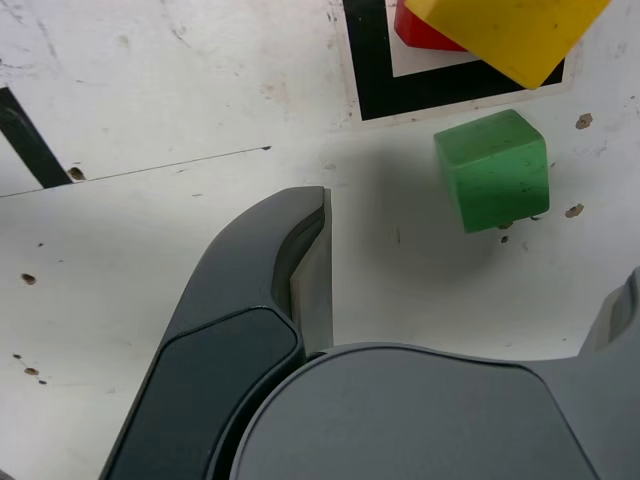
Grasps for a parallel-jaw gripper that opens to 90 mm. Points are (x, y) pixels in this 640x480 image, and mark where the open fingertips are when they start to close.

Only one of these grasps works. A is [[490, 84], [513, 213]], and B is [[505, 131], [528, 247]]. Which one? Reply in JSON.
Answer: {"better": "A", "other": "finger_hits_object"}

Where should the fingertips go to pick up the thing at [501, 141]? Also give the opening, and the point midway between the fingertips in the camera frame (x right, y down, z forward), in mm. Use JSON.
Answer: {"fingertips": [[404, 199], [567, 173]], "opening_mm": 86, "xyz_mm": [91, -29, 211]}

